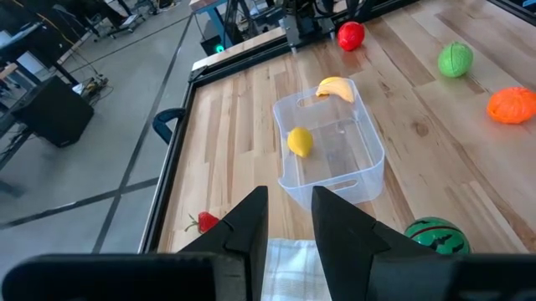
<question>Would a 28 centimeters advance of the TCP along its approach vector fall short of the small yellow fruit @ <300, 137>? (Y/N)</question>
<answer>Y</answer>
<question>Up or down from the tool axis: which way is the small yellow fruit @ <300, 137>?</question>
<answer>Down</answer>
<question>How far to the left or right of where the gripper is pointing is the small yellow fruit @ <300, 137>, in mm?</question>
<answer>41 millimeters to the right</answer>
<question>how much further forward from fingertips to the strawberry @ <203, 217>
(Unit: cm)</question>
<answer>Approximately 29.8 centimeters</answer>
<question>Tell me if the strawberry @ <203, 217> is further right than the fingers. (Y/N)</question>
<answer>N</answer>
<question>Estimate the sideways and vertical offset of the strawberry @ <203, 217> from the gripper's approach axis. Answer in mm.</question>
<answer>124 millimeters to the left / 205 millimeters down</answer>
